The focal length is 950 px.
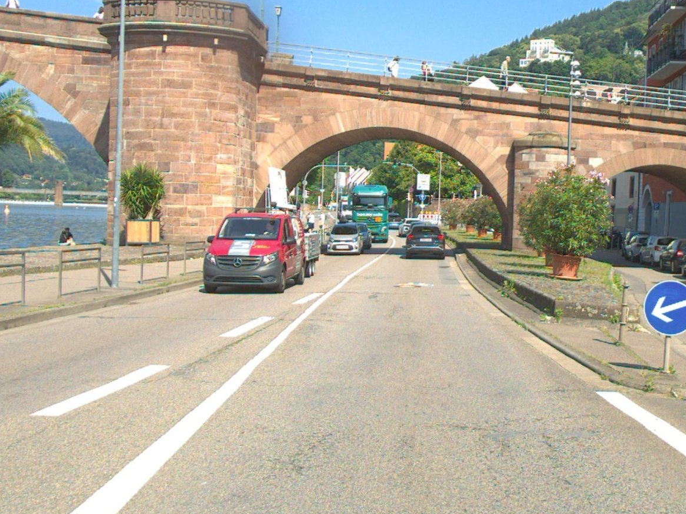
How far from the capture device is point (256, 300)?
2092 centimetres

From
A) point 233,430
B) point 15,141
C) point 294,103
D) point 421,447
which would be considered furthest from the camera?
point 294,103

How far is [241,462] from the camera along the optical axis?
6.70 metres

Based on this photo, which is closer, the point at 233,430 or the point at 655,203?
the point at 233,430

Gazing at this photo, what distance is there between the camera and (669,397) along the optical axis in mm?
9186

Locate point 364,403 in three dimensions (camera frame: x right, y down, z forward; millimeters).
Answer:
(195, 1285, 8798)

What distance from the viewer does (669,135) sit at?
41505 mm

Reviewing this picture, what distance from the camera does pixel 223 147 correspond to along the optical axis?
3907 centimetres

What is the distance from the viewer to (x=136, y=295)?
20859 millimetres

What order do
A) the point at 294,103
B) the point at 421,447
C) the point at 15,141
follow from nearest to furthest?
the point at 421,447
the point at 15,141
the point at 294,103

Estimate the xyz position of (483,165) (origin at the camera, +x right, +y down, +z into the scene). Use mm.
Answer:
(6309, -3898, 42480)

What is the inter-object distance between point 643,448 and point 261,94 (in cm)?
3798

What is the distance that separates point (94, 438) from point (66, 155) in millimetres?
22483

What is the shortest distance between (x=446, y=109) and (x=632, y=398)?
34401 millimetres

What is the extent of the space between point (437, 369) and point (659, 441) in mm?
4047

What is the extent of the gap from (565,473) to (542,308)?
11.2 meters

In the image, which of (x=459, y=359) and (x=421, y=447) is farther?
(x=459, y=359)

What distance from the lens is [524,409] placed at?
8.49 meters

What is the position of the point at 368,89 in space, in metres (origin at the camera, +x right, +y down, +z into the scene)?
(1.16, -7.19, 42.82)

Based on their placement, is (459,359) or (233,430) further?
(459,359)

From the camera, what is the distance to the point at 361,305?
19489 mm

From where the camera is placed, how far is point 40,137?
28.3m

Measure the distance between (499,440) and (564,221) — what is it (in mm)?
16640
